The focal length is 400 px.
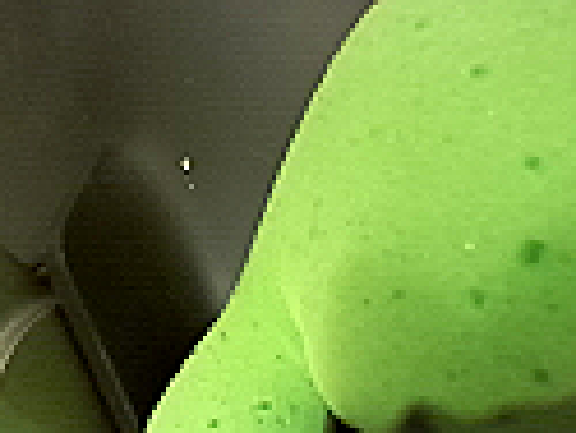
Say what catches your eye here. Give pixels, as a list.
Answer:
- small bright green sponge (495,232)

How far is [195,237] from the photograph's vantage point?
0.189m

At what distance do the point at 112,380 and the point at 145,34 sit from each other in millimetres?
160

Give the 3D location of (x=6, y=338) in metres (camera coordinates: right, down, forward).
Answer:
(-0.101, 0.044, 0.145)

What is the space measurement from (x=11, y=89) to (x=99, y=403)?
0.221 metres

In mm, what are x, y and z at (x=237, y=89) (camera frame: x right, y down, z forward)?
(-23, -58, 185)

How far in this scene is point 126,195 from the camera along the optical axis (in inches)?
7.49

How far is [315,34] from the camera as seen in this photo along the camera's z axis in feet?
0.561

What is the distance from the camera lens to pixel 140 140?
8.06 inches

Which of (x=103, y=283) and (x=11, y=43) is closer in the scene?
(x=103, y=283)

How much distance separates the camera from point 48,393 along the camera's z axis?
0.148 meters

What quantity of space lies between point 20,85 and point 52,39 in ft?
0.129

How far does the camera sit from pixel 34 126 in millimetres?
263

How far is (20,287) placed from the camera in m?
0.158

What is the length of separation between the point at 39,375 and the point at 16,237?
161 millimetres

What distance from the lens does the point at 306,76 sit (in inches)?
6.84

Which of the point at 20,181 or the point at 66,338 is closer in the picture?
the point at 66,338

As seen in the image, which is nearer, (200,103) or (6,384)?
(6,384)
